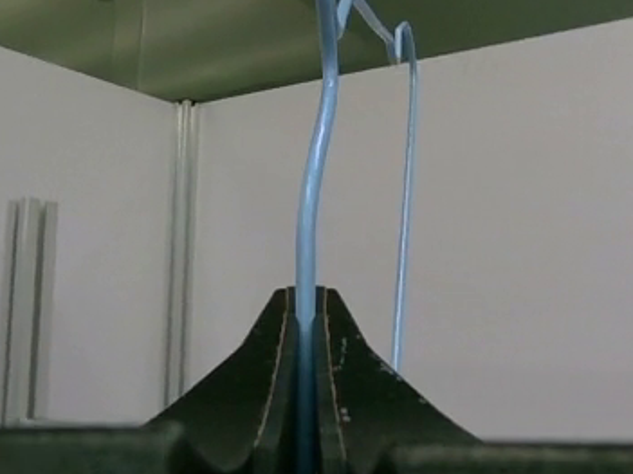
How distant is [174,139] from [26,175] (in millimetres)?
272

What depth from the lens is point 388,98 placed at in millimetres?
931

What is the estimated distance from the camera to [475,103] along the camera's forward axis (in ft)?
2.83

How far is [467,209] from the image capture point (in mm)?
849

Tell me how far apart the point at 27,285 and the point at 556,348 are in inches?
22.57

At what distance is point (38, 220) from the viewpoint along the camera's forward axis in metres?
0.76

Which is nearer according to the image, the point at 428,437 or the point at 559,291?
the point at 428,437

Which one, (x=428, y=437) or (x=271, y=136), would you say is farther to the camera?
(x=271, y=136)

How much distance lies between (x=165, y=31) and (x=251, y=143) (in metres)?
1.06

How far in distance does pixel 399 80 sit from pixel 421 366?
37.1 cm

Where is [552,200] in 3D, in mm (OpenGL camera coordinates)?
(266, 41, -792)

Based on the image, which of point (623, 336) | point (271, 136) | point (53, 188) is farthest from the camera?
point (271, 136)

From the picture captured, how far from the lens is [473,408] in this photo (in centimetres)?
81.6

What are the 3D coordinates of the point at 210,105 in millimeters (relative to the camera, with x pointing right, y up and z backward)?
(-167, 207, -1102)

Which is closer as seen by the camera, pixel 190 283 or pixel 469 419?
pixel 469 419

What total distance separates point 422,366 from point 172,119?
543mm

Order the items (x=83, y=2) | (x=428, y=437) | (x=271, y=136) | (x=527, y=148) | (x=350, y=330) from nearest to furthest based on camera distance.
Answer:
1. (x=428, y=437)
2. (x=350, y=330)
3. (x=527, y=148)
4. (x=271, y=136)
5. (x=83, y=2)

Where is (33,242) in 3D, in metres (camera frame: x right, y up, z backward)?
(-0.303, -0.006, -0.750)

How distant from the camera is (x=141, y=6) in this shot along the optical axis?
2.05 meters

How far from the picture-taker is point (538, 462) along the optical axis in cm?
3.3

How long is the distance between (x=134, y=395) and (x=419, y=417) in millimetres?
954

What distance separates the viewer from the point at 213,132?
1.09 meters

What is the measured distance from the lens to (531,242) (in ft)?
2.63
